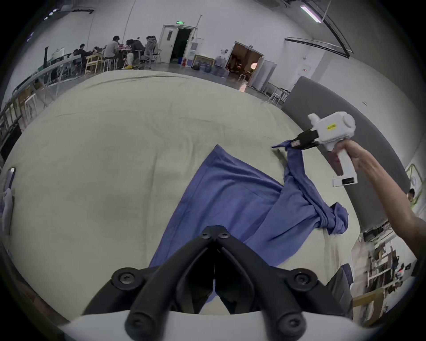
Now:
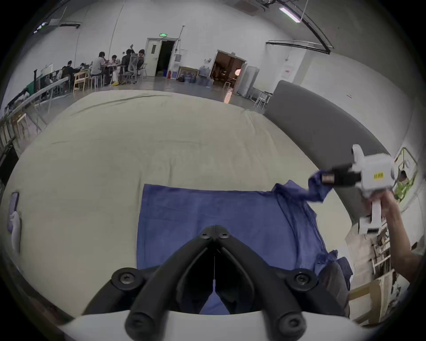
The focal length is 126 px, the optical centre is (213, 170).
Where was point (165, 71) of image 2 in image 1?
[180, 59]
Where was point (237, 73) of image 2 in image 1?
[253, 67]
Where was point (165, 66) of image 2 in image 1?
[180, 54]
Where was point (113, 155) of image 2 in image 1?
[125, 127]
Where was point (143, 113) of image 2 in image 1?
[160, 90]
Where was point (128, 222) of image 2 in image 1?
[137, 205]
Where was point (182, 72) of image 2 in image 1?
[197, 61]
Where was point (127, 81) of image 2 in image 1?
[141, 65]
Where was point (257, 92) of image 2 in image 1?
[272, 87]
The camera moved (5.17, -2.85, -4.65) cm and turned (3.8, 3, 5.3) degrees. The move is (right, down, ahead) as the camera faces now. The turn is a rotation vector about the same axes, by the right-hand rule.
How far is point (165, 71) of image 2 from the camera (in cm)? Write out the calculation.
In image 1: (180, 59)
Lens distortion: too large to triangulate
Estimated depth: about 502.2 cm
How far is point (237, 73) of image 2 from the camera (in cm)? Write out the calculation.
In image 1: (253, 67)
Lens distortion: too large to triangulate
Estimated depth: about 585.4 cm
